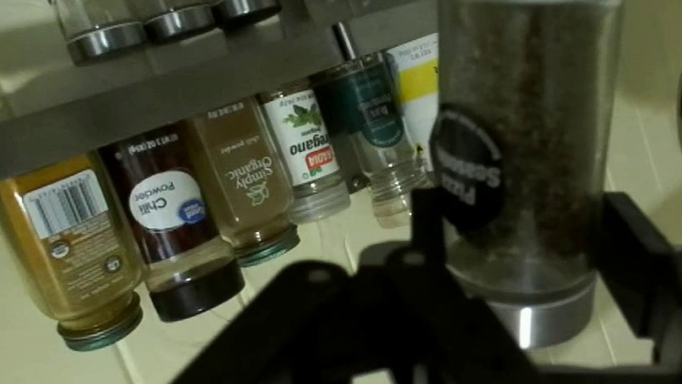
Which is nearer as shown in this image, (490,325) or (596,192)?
(490,325)

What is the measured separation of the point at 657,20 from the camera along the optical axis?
681mm

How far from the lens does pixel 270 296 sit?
0.375 feet

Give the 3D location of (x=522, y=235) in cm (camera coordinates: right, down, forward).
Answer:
(4.1, 1.0, 13.7)

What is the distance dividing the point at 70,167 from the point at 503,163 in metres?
0.248

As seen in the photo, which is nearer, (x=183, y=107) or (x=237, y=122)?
(x=183, y=107)

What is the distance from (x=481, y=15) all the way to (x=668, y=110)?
0.667m

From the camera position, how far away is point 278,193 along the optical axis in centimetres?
39.2

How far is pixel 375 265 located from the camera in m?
0.131

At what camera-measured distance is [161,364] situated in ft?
1.332

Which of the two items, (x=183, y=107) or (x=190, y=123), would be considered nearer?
(x=183, y=107)

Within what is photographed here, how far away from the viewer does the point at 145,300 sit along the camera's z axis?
405mm

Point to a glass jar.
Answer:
(538, 84)

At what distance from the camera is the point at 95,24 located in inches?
14.34

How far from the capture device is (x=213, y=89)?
0.340 meters

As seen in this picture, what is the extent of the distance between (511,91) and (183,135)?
0.262 metres

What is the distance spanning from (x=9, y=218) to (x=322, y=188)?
0.179m

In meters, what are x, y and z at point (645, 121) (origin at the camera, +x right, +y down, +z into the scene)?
(0.342, -0.079, 0.666)
